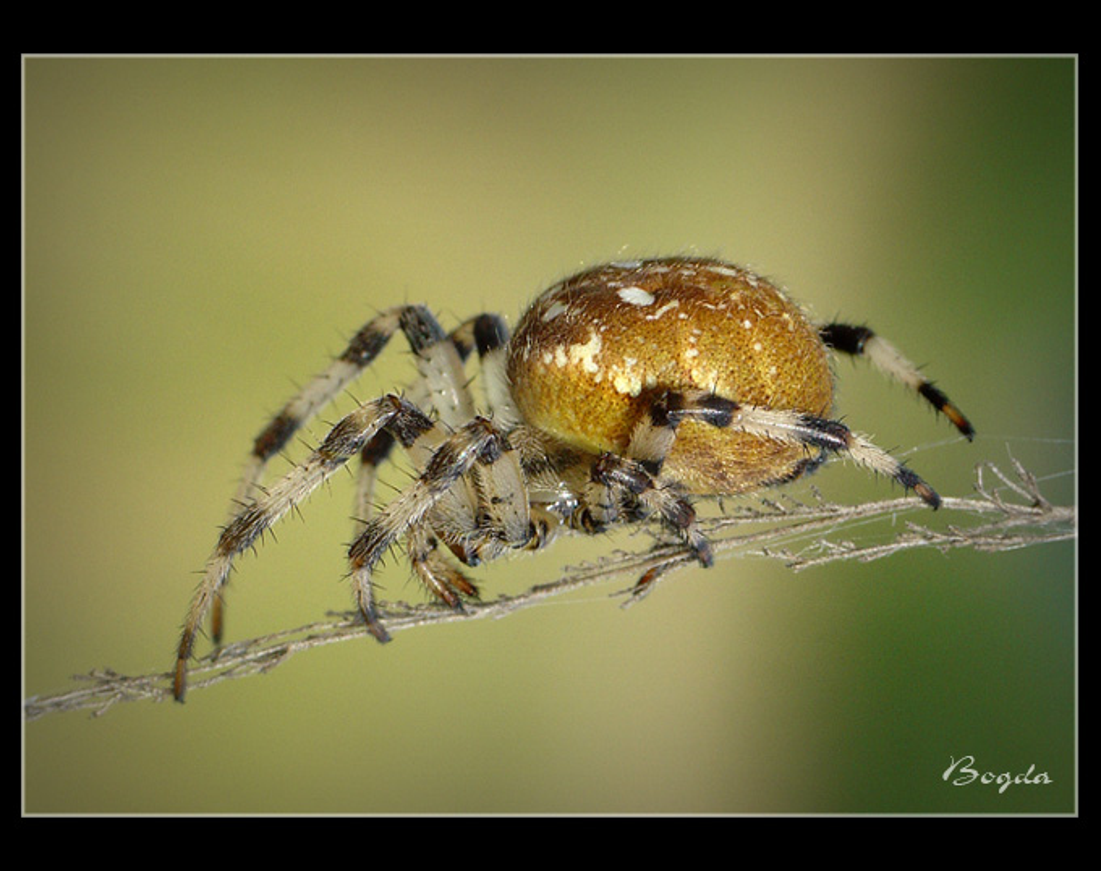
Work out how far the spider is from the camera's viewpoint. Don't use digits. Five centimetres
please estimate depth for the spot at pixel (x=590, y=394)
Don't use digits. Five centimetres
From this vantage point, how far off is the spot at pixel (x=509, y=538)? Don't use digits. Five centimetres
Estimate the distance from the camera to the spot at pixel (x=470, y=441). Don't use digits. Five centimetres
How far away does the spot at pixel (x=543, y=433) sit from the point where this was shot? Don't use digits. Five centimetres
